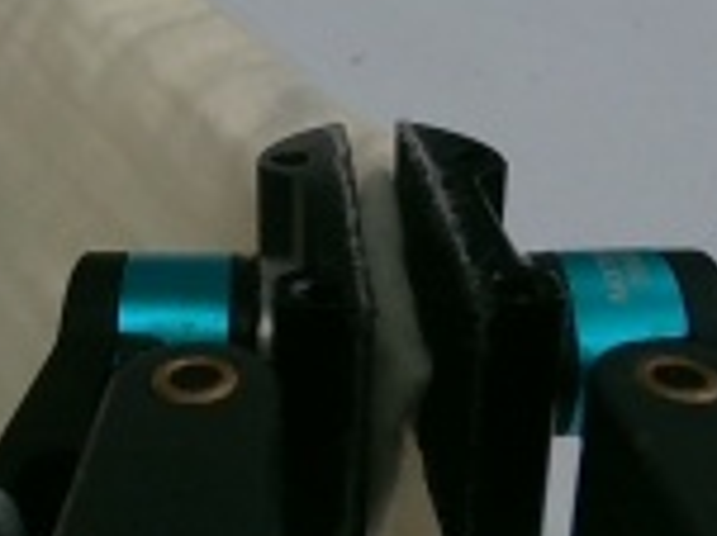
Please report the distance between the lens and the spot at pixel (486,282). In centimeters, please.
8.0 cm
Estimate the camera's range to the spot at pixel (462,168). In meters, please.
0.096 m
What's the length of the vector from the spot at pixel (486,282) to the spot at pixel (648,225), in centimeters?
14.0 cm
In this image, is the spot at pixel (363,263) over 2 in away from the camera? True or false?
true
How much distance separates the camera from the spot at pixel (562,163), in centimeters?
21.4 cm
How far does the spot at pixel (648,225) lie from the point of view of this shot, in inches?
8.3 in
